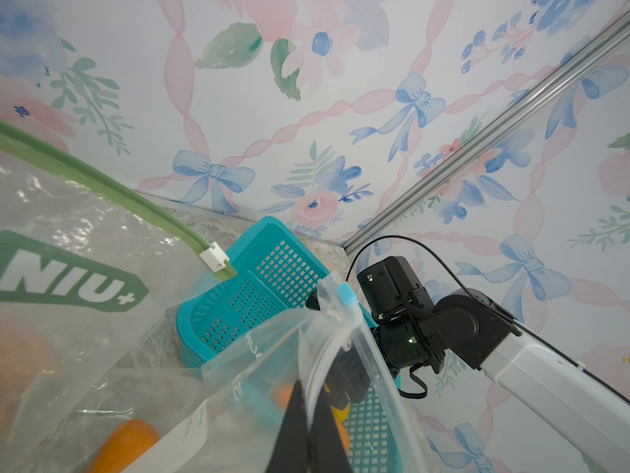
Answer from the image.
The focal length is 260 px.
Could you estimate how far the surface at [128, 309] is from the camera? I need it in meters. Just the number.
0.147
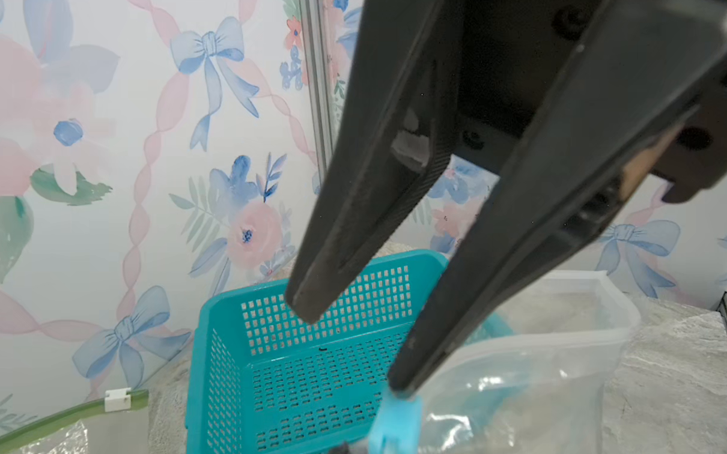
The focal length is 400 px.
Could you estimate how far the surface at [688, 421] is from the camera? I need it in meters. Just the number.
0.474
